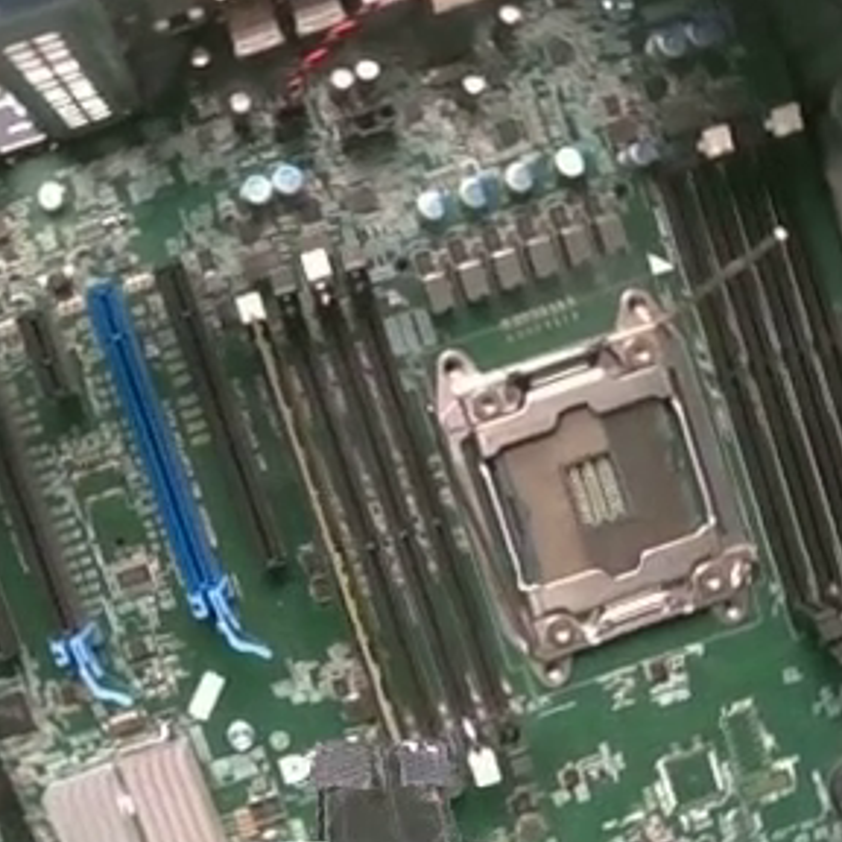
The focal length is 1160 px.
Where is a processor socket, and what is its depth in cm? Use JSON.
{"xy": [606, 513], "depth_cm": 33.5}
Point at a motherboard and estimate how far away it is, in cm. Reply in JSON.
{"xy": [416, 390], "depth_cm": 33.3}
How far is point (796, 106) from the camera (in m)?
0.312
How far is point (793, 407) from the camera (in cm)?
33.6
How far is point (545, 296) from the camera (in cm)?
33.3
